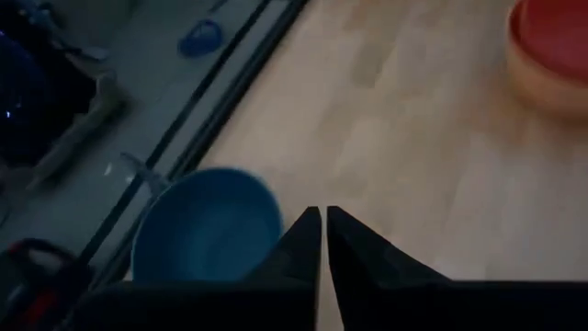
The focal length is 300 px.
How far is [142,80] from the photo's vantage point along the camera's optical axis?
1.816 meters

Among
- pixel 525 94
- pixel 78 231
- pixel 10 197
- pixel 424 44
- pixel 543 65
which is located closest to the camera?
pixel 543 65

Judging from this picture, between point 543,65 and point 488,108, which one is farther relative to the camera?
point 488,108

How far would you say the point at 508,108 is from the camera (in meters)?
0.345

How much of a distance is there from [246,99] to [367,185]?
0.721 feet

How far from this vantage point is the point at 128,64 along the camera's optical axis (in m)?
1.931

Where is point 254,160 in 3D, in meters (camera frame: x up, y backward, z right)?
(0.010, -0.385, -0.055)

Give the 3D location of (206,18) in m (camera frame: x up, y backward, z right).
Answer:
(0.994, -1.963, -0.599)

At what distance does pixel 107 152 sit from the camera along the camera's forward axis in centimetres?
157.8

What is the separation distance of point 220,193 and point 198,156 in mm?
104

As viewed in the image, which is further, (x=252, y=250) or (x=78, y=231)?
(x=78, y=231)

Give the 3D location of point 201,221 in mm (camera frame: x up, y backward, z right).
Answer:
(-57, -321, -102)

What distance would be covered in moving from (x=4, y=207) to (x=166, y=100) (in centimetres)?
99.8

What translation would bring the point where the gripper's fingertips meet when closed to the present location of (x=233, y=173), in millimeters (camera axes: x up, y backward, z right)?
(14, -189, -73)

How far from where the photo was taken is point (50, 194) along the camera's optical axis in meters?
1.532

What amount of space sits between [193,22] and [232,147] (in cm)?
196.9

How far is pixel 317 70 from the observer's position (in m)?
0.436

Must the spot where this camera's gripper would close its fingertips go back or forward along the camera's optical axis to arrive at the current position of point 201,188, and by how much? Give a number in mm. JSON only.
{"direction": "forward", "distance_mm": 199}

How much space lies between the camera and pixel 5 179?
4.605 feet

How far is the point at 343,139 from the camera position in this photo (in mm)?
372

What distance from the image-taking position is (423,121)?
14.16 inches

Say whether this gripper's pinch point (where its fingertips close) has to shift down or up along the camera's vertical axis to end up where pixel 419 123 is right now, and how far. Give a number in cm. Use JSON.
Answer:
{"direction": "up", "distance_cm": 7.3}

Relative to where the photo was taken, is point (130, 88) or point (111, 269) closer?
point (111, 269)

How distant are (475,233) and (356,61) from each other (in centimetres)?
27.4

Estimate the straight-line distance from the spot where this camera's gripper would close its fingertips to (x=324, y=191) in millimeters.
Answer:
236

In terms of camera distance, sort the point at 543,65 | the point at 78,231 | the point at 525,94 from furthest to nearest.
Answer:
the point at 78,231 → the point at 525,94 → the point at 543,65

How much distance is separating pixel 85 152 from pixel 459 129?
6.107 feet
